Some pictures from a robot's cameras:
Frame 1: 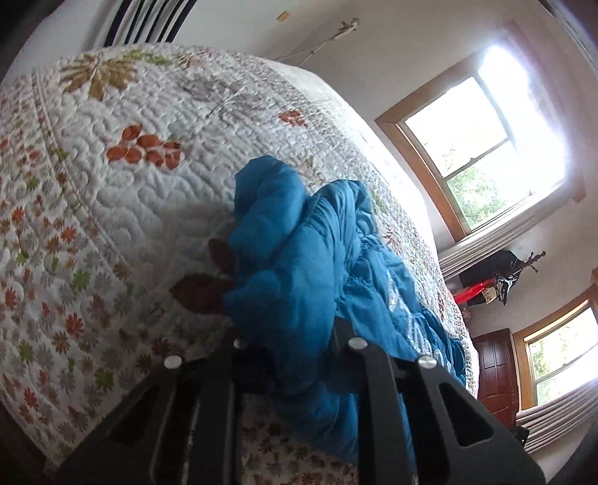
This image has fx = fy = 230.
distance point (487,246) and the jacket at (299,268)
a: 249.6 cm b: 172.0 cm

a

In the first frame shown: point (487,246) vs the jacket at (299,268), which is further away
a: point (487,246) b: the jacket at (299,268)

a

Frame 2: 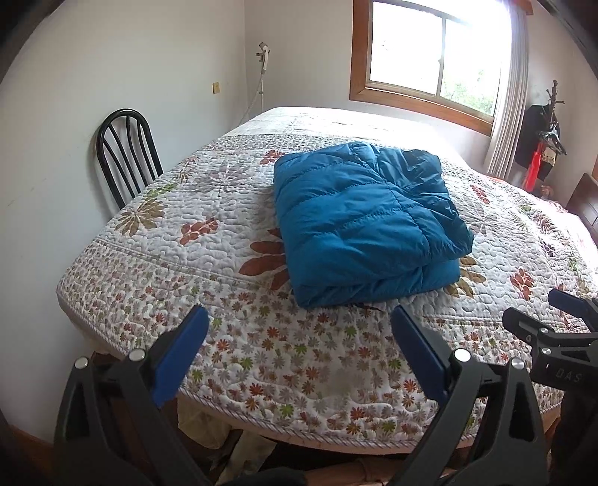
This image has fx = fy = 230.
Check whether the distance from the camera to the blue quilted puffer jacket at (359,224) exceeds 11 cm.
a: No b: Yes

b

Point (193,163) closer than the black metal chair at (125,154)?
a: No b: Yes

b

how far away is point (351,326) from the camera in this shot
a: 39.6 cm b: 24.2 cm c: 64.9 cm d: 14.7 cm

b

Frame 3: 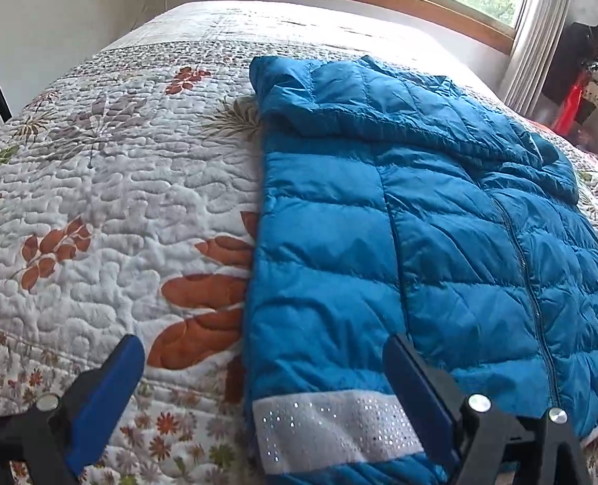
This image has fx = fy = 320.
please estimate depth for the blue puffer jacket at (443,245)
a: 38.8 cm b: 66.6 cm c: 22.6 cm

c

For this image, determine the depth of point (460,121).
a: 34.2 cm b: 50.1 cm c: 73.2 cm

a

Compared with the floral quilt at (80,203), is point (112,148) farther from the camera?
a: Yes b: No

a

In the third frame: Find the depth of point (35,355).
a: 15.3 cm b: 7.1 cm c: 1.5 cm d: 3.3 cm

a

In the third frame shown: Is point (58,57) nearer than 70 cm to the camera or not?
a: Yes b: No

b

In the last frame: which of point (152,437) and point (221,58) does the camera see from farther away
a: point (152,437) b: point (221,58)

b

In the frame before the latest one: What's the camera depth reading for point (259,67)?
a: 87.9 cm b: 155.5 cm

b

